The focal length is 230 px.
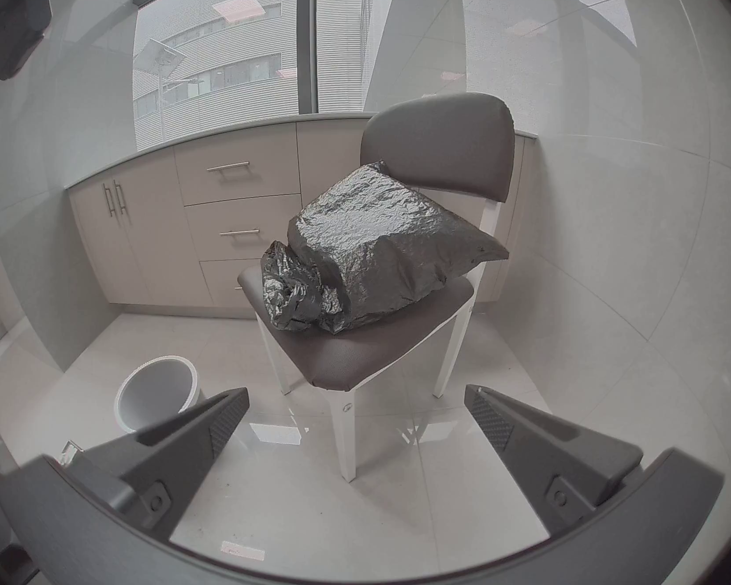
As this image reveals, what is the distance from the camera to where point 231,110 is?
2.778ft

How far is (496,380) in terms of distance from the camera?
735mm

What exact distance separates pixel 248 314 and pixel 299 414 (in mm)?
553

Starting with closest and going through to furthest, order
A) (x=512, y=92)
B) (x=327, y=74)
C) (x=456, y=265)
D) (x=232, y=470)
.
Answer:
(x=456, y=265) < (x=232, y=470) < (x=512, y=92) < (x=327, y=74)

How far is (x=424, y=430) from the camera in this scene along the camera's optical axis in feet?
1.980

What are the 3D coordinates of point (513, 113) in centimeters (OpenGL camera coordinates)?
(59.0, 67.5, -64.3)

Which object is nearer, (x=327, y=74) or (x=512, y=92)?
(x=512, y=92)

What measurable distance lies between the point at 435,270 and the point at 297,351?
208 mm

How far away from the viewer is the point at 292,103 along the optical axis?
855 mm

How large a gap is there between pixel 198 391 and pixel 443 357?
0.791 metres

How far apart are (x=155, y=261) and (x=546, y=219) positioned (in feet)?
4.970

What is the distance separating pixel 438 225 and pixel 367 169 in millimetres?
208

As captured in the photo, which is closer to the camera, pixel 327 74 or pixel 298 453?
pixel 298 453

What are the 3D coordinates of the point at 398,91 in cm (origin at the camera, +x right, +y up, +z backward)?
(17.3, 94.8, -84.7)

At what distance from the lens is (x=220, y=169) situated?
0.591m

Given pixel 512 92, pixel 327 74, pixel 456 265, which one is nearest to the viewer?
pixel 456 265

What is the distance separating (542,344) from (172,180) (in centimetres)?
142.4

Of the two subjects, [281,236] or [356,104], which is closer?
[281,236]

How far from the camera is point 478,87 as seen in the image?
0.780m

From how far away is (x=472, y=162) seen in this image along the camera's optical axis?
14.25 inches

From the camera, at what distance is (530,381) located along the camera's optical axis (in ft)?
2.349

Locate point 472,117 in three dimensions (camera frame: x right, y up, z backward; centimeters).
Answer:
(20.2, 31.5, -32.9)

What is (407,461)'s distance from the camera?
527mm
